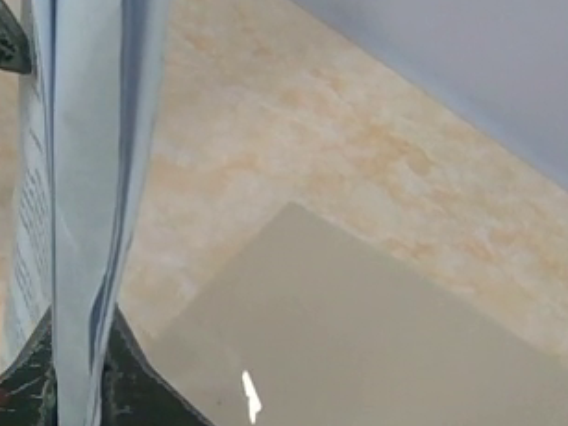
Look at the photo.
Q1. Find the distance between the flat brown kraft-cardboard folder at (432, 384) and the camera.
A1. 638 mm

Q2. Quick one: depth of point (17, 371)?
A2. 102 mm

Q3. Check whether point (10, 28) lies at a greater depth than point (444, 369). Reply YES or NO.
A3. NO

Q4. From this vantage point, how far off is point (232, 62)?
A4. 837 mm

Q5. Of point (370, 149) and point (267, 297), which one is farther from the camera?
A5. point (370, 149)

